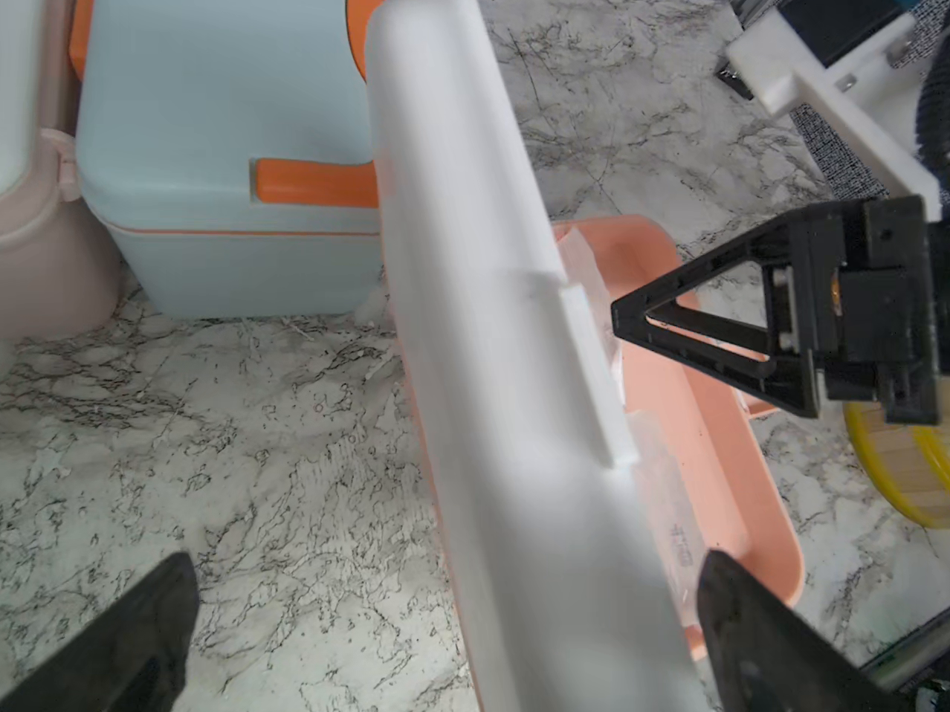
What is the projected distance from the fingertips to the lid @ (224,82) along the approach direction?
(a) 0.023 meters
(b) 0.190 meters
(c) 0.094 meters
(d) 0.047 meters
Answer: (b)
Gripper needs to go left or right to reach the lid @ (224,82)?
(a) left
(b) right
Answer: (a)
